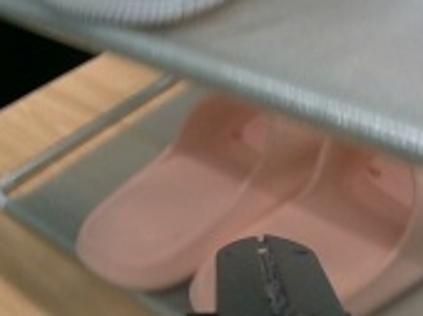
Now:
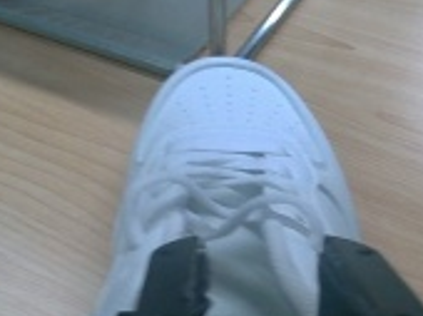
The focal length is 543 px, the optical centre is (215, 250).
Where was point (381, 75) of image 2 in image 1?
out of view
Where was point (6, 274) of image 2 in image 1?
out of view
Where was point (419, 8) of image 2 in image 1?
out of view
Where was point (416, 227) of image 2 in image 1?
out of view
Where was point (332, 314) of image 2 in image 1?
on the gripper
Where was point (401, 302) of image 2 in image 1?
on the gripper
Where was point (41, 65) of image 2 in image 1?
out of view
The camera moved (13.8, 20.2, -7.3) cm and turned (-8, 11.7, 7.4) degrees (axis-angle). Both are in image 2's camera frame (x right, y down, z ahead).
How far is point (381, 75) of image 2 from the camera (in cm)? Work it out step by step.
Same point in image 1: out of view, so can't triangulate
Estimated depth ≈ 33.6 cm
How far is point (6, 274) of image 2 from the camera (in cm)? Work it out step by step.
Same point in image 1: out of view, so can't triangulate
Estimated depth ≈ 26.0 cm
